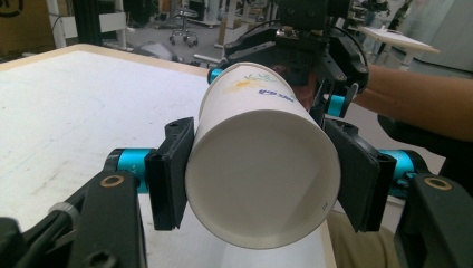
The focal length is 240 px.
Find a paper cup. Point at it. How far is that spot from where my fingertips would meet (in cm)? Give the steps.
Where the fingertips would meet: at (257, 149), depth ≈ 11.4 cm
Paper cup: at (263, 171), depth ≈ 8.1 cm
Ahead = object depth - fingertip depth = 8.1 - 11.4 = -3.3 cm
Right of the fingertips ≈ -0.1 cm
Down from the fingertips ≈ 0.5 cm
Distance = √(ahead² + right² + down²) = √((-3.3)² + (-0.1)² + 0.5²) = 3.3 cm
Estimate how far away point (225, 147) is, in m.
0.078
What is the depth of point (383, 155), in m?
0.071
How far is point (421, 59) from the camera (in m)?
4.217
